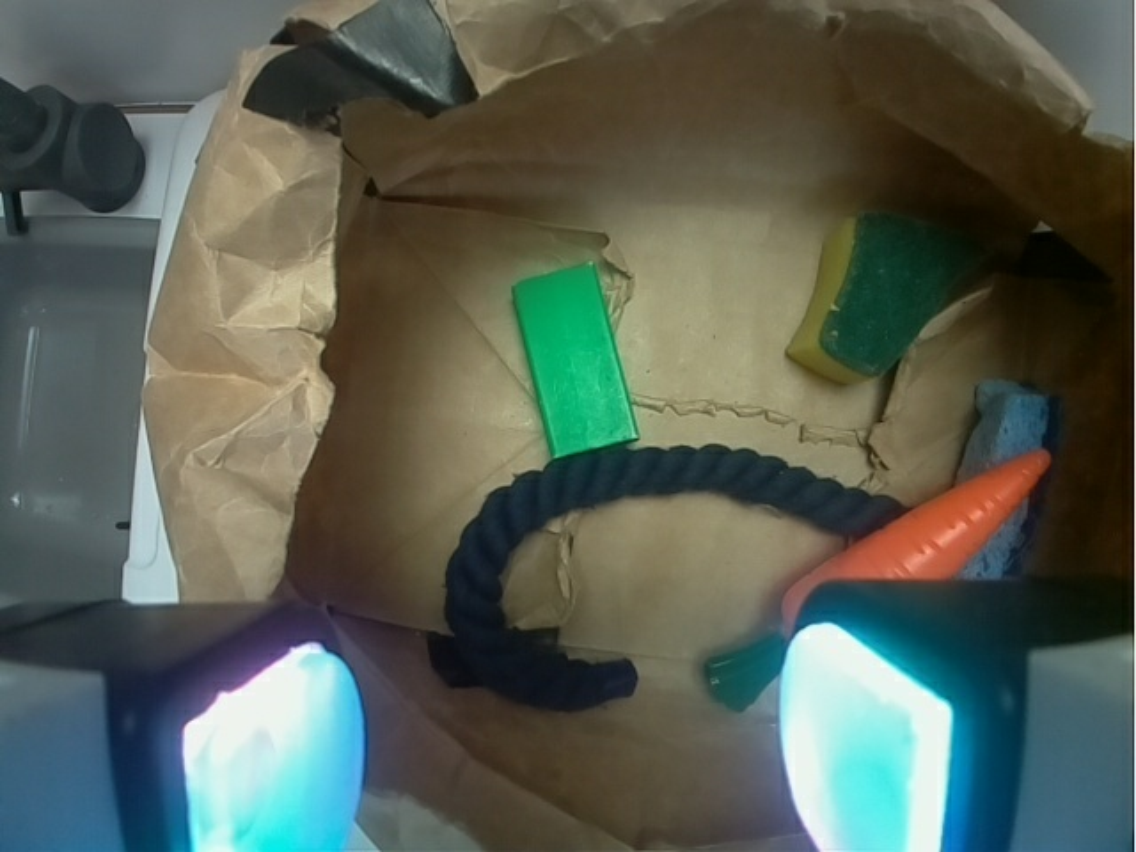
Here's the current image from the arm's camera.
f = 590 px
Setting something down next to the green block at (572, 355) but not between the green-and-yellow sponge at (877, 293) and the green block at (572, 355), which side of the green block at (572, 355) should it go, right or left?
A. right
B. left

B

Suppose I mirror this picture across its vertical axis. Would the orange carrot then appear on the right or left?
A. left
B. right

A

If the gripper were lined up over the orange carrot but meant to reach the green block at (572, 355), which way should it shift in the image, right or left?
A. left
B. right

A

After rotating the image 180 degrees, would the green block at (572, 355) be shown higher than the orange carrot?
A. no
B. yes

A

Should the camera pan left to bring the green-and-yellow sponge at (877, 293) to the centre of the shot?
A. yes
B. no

B

